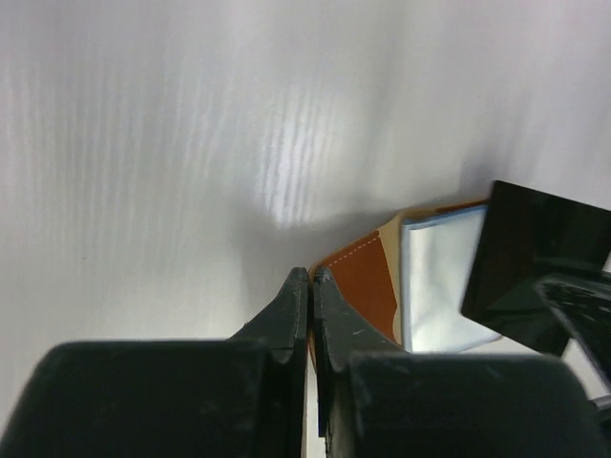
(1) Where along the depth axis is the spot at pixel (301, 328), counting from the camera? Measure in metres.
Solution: Relative to the camera, the spot at pixel (301, 328) sits at a depth of 0.086 m.
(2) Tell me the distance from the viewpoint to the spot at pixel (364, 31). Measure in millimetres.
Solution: Measured from the camera, the spot at pixel (364, 31) is 148 mm away.
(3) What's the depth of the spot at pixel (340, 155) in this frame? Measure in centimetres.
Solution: The distance between the lens and the spot at pixel (340, 155) is 16.2 cm.
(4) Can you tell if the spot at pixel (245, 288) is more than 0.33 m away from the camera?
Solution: no
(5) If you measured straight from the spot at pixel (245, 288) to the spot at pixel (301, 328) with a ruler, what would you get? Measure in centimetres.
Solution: The straight-line distance between the spot at pixel (245, 288) and the spot at pixel (301, 328) is 8.5 cm.
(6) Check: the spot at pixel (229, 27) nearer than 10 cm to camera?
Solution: no
